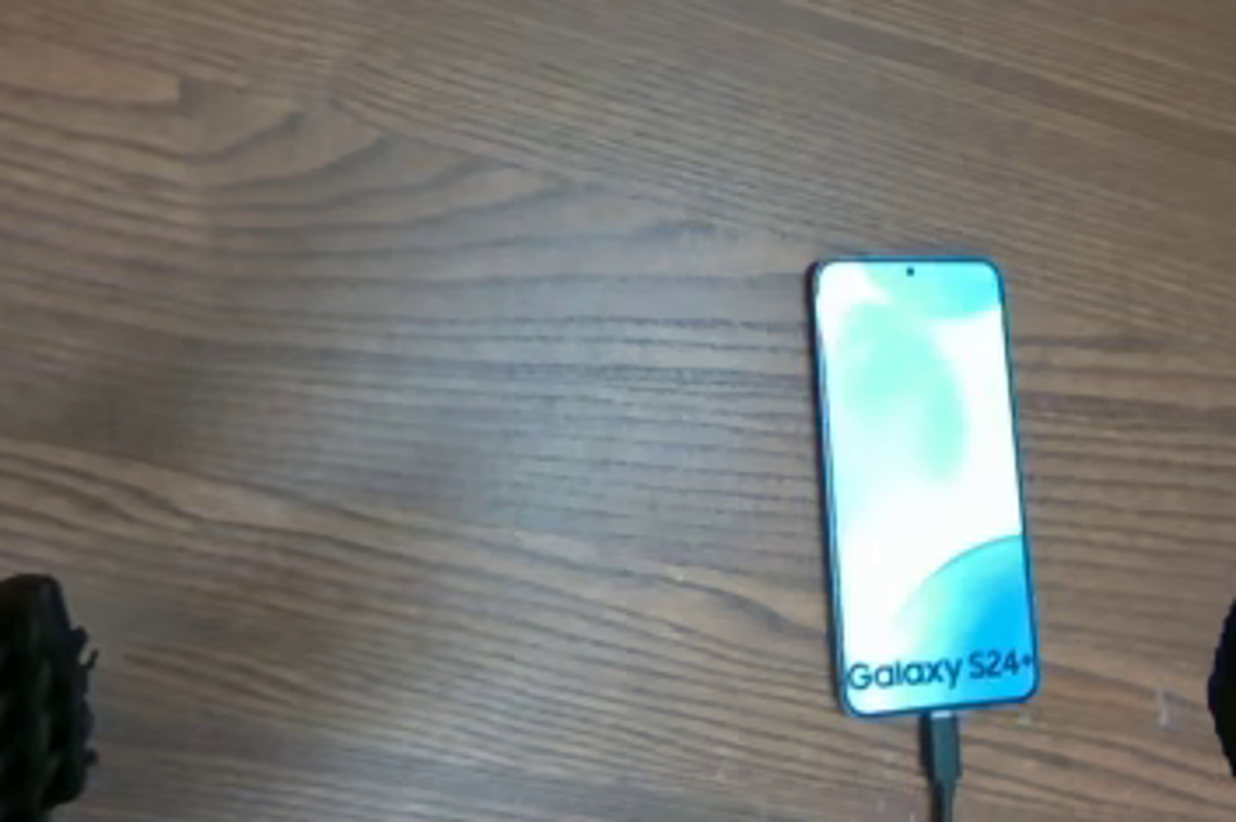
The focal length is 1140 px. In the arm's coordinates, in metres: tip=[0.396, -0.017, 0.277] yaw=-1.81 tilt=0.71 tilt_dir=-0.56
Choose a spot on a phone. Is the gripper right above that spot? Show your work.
Phone: at (912, 313)
Going straight down, the gripper lands at: (392, 523)
Offset right in the image ≈ 0.180 m
Offset up in the image ≈ 0.075 m
Image right, in the arm's axes = (cos(yaw), sin(yaw)) = (cos(-1.81), sin(-1.81)) = (-0.237, -0.972)
Image up, in the arm's axes = (-sin(yaw), cos(yaw)) = (0.972, -0.237)
Move = offset right · image right + offset up · image up = 0.180 · (-0.237, -0.972) + 0.075 · (0.972, -0.237) = (0.030, -0.193) m
New position = tip + move = (0.396, -0.017) + (0.030, -0.193) = (0.426, -0.210) m
Distance to move = √(0.030² + (-0.193)²) = 0.195 m
Lined up (within 0.02 m)? 0.195 ≥ 0.02, so no
